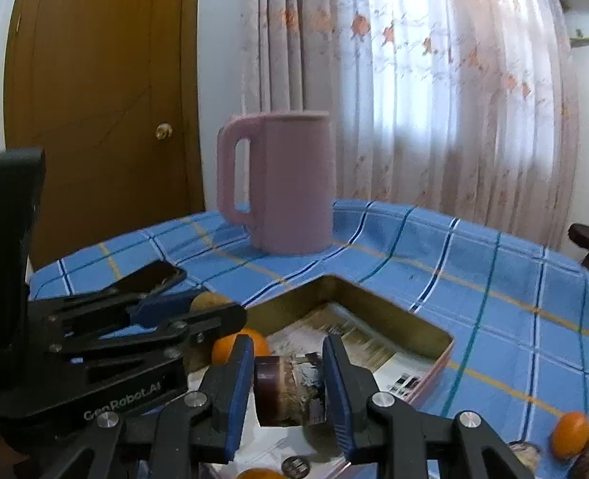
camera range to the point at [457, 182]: 125.2 cm.
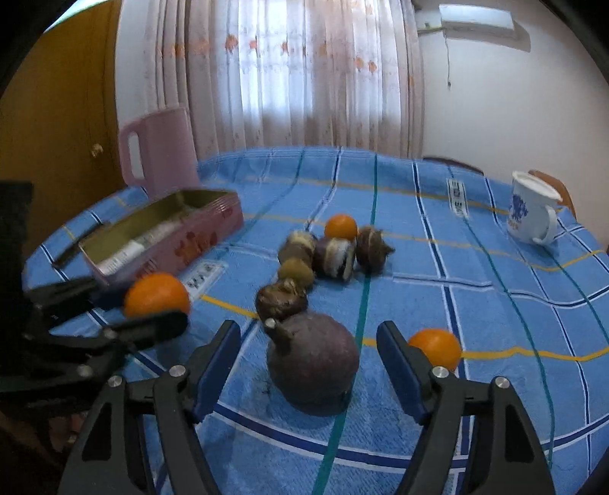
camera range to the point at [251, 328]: 16.4 cm.
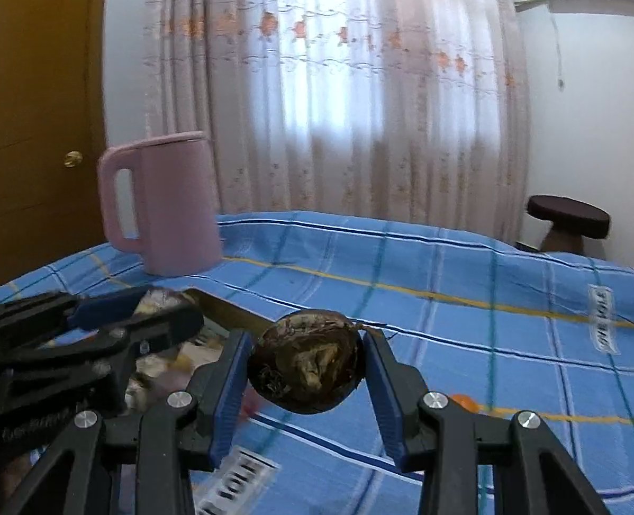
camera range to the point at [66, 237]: 89.9 cm.
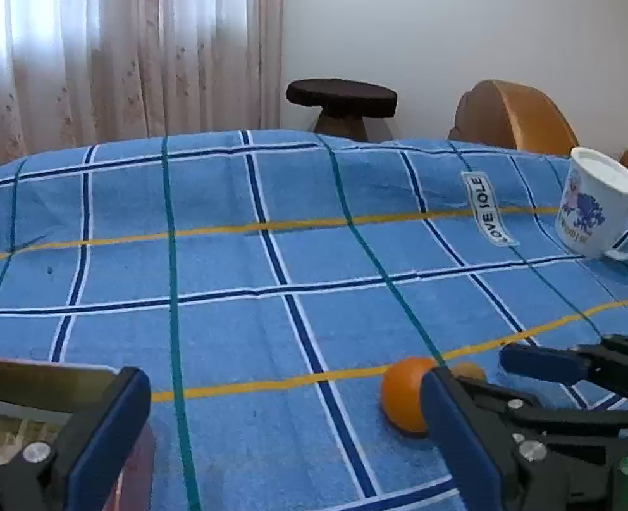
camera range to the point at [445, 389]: 10.1 cm.
